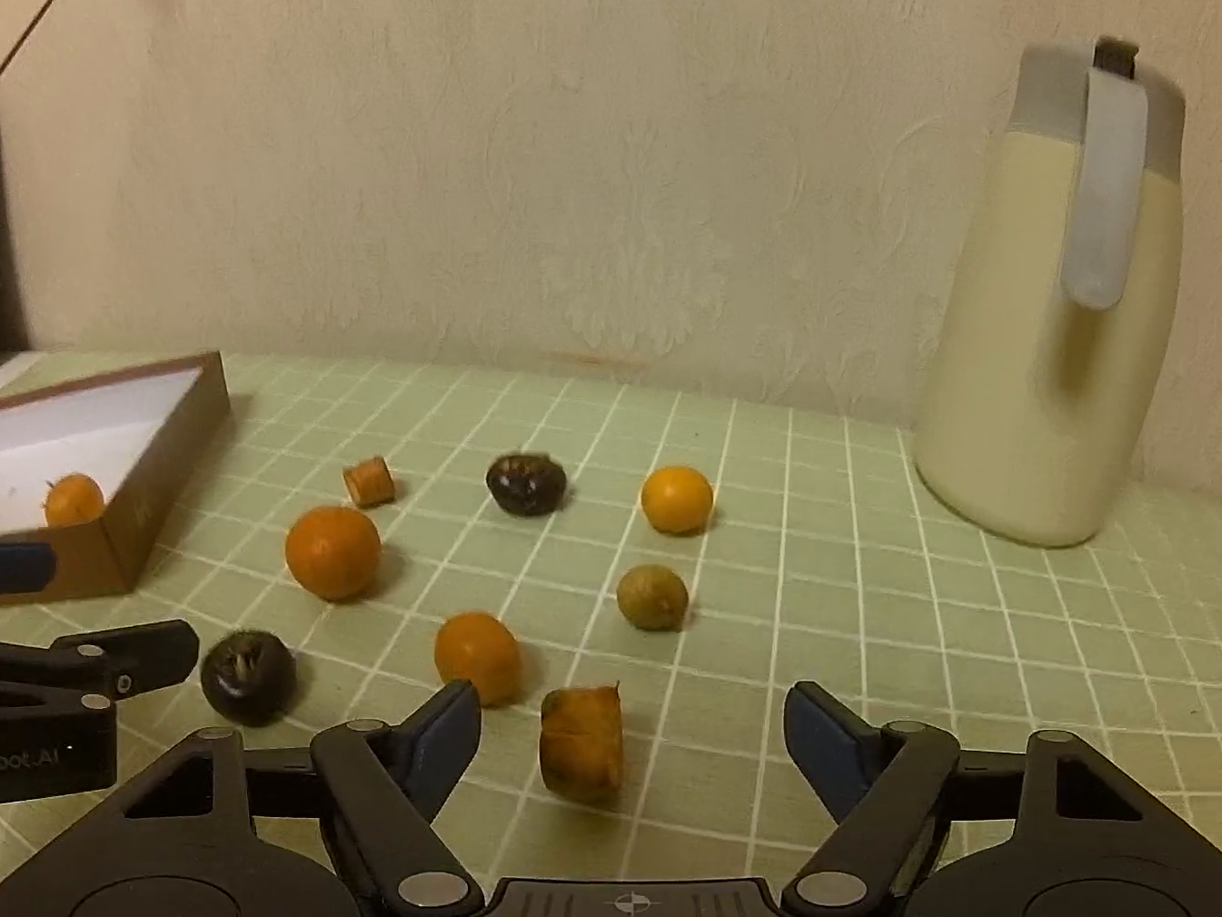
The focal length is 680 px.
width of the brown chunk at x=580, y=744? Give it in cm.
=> 2.6 cm
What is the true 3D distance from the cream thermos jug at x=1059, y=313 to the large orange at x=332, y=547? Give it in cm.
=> Somewhere around 34.7 cm.
